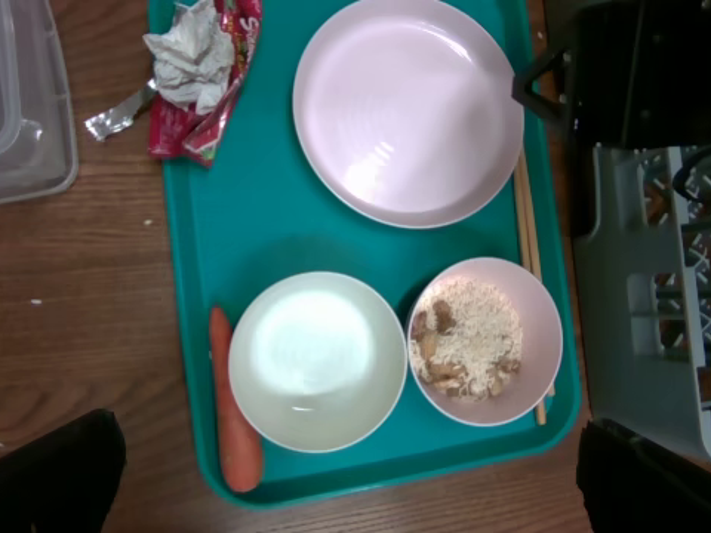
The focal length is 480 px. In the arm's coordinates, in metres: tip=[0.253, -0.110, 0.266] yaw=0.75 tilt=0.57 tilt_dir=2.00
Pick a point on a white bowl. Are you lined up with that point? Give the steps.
White bowl: at (319, 347)
Where the gripper would land: (278, 342)
Offset right in the image ≈ 0.031 m
Offset up in the image ≈ -0.004 m
Image right, in the arm's axes = (cos(yaw), sin(yaw)) = (cos(0.75), sin(0.75)) = (0.732, 0.682)
Image up, in the arm's axes = (-sin(yaw), cos(yaw)) = (-0.682, 0.732)
Move = offset right × image right + offset up × image up = 0.031 × (0.732, 0.682) + (-0.004) × (-0.682, 0.732) = (0.025, 0.018) m
Target = tip + move = (0.253, -0.110) + (0.025, 0.018) = (0.278, -0.092) m
Length of the move = √(0.025² + 0.018²) = 0.031 m
Lined up (within 0.02 m)? 0.031 ≥ 0.02, so no
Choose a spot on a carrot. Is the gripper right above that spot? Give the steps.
Carrot: at (240, 443)
Where the gripper would land: (278, 342)
Offset right in the image ≈ -0.025 m
Offset up in the image ≈ -0.068 m
Image right, in the arm's axes = (cos(yaw), sin(yaw)) = (cos(0.75), sin(0.75)) = (0.732, 0.682)
Image up, in the arm's axes = (-sin(yaw), cos(yaw)) = (-0.682, 0.732)
Move = offset right × image right + offset up × image up = -0.025 × (0.732, 0.682) + (-0.068) × (-0.682, 0.732) = (0.028, -0.067) m
Target = tip + move = (0.253, -0.110) + (0.028, -0.067) = (0.281, -0.177) m
Length of the move = √(0.028² + (-0.067)²) = 0.073 m
Lined up (within 0.02 m)? 0.073 ≥ 0.02, so no
